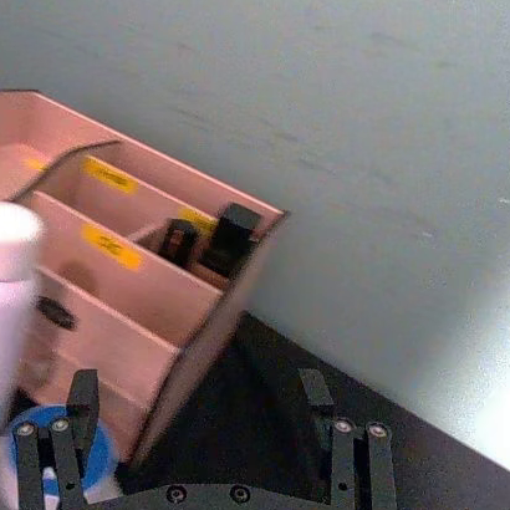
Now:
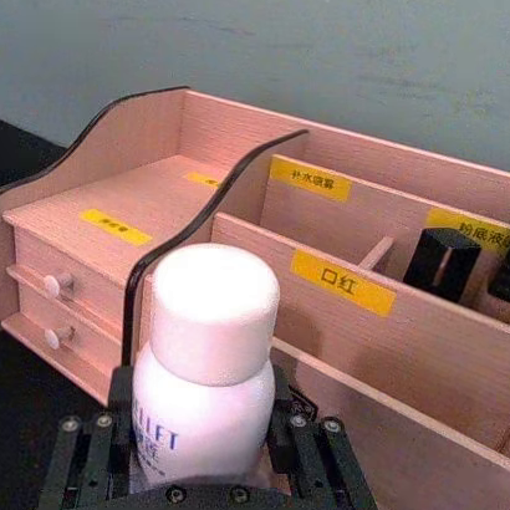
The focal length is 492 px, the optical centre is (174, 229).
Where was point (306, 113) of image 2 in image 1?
[126, 127]
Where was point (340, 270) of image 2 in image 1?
[110, 238]
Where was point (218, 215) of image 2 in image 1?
[36, 192]
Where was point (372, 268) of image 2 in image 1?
[135, 240]
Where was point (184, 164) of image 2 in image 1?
[25, 152]
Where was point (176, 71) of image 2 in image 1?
[32, 71]
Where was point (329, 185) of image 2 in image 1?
[121, 182]
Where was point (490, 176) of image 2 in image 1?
[227, 191]
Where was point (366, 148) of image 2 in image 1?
[156, 161]
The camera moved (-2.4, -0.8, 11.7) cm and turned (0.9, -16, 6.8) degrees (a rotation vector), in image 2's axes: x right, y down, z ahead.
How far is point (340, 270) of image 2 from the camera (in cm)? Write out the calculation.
Match in image 1: (110, 238)
Lens distortion: small
Without the rotation = (110, 238) rotated by (-0.9, 16, -6.8) degrees = (250, 245)
Parallax in x = 250 − 340 = -90 px
Pixels from centre = 250 − 174 = 76 px
Depth = (focal length × move right − pixels from centre × move ahead) ÷ parallax = (492 × (-2.4) − 76 × 11.7) ÷ (-90) = (-1180.8 − 889.2) ÷ (-90) = -2070 ÷ (-90) = 23.0 cm
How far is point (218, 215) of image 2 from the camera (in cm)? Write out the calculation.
Match in image 1: (36, 192)
Lens distortion: small
Without the rotation = (36, 192) rotated by (-0.9, 16, -6.8) degrees = (174, 209)
Parallax in x = 174 − 218 = -44 px
Pixels from centre = 174 − 174 = 0 px
Depth = (focal length × move right − pixels from centre × move ahead) ÷ parallax = (492 × (-2.4) − 0 × 11.7) ÷ (-44) = (-1180.8 − 0) ÷ (-44) = -1180.8 ÷ (-44) = 26.8 cm
